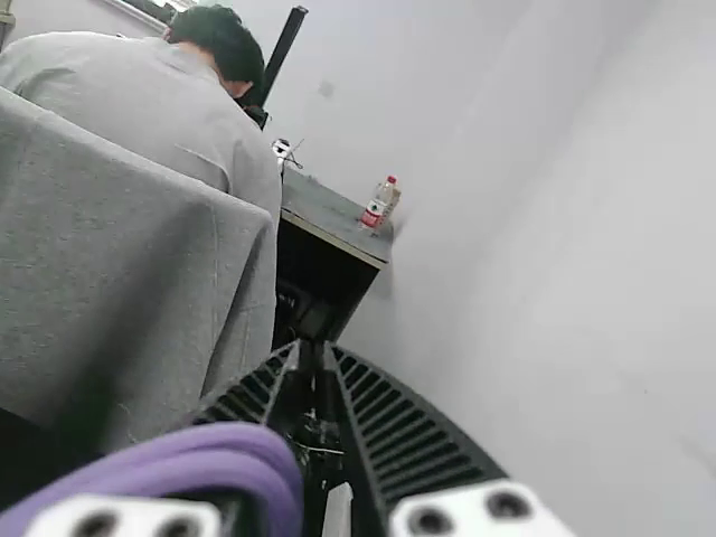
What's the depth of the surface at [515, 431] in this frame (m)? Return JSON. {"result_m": 0.930}
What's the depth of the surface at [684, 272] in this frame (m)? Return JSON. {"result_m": 0.742}
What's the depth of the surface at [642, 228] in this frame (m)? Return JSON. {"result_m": 0.866}
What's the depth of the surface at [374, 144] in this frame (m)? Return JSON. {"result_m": 1.967}
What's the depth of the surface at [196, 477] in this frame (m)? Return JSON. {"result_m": 0.084}
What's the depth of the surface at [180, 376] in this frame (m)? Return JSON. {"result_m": 0.612}
